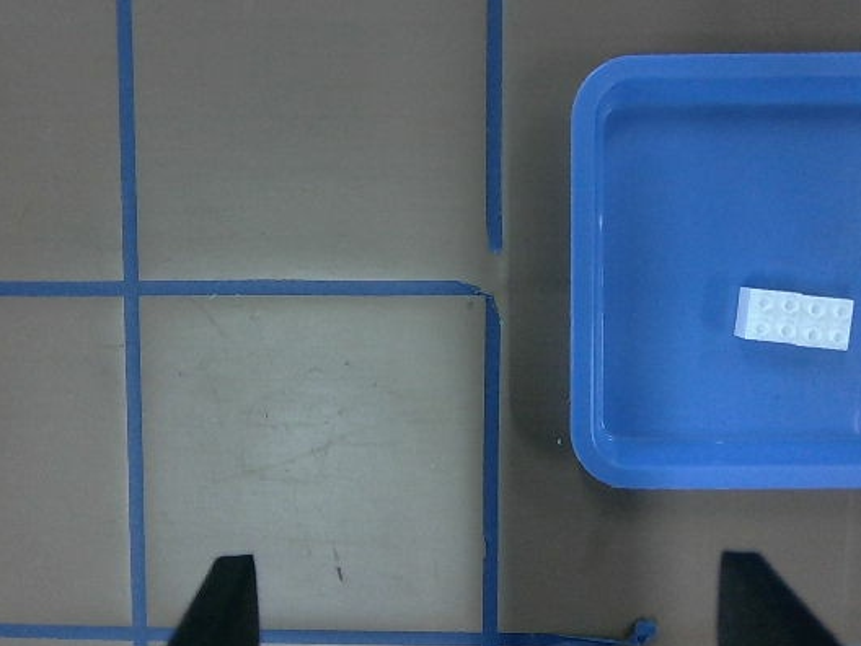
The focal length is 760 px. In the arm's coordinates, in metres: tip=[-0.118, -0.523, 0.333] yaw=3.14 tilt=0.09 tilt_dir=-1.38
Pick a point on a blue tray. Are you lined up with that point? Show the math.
Blue tray: at (772, 172)
Going straight down, the gripper lands at: (465, 362)
Offset right in the picture ~ 0.199 m
Offset up in the picture ~ 0.120 m
Picture right, in the arm's axes = (cos(yaw), sin(yaw)) = (cos(3.14), sin(3.14)) = (-1.000, 0.002)
Picture up, in the arm's axes = (-sin(yaw), cos(yaw)) = (-0.002, -1.000)
Move = offset right * picture right + offset up * picture up = 0.199 * (-1.000, 0.002) + 0.120 * (-0.002, -1.000) = (-0.199, -0.120) m
New position = tip + move = (-0.118, -0.523) + (-0.199, -0.120) = (-0.317, -0.643) m
Length of the move = sqrt((-0.199)**2 + (-0.120)**2) = 0.232 m
Lined up (within 0.02 m)? 0.232 >= 0.02, so no
